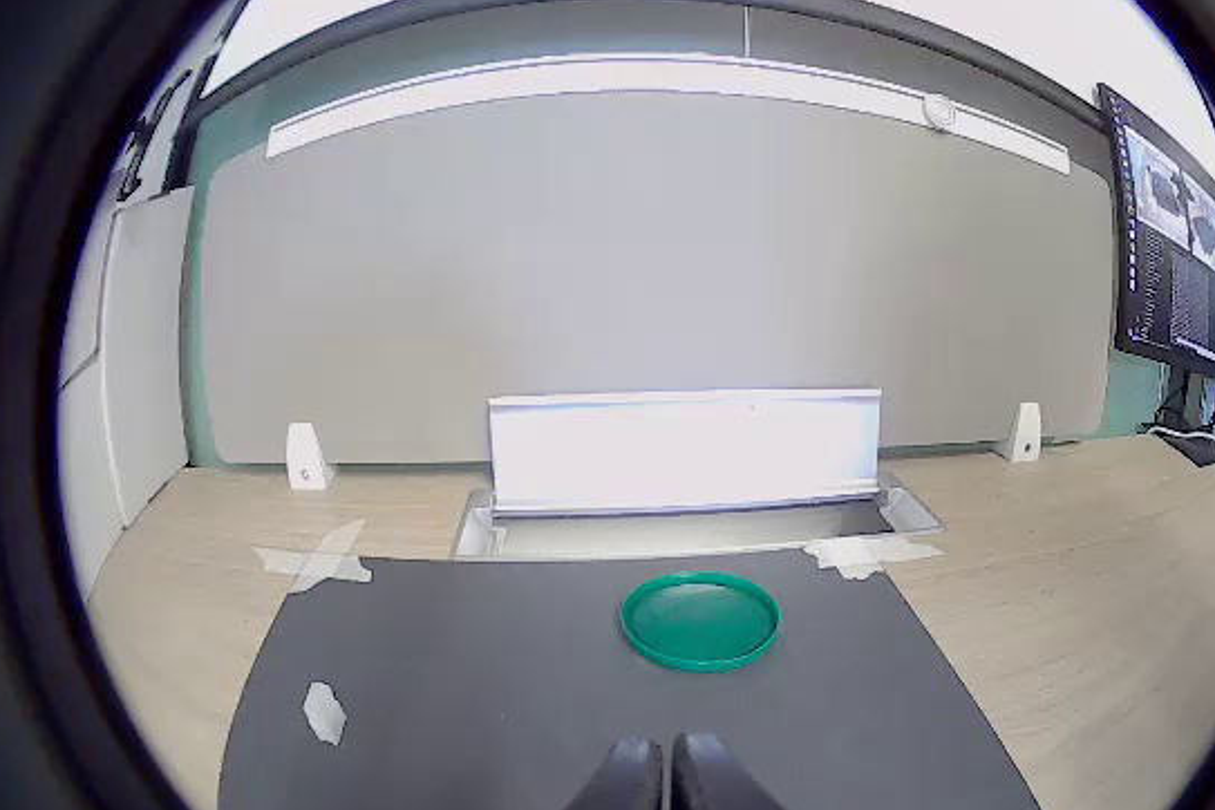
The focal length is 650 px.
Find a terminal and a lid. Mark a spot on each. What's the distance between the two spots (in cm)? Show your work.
Terminal: at (321, 710), depth: about 20.3 cm
Lid: at (699, 618), depth: about 33.8 cm
Gap across the image: about 17.8 cm
Depth gap = 33.8 - 20.3 = 13.5 cm
Distance = sqrt(gap across the image^2 + depth gap^2) = sqrt(17.8^2 + 13.5^2) = 22.3 cm
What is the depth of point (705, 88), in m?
0.42
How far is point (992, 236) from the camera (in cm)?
48.7
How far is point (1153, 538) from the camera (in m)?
0.38
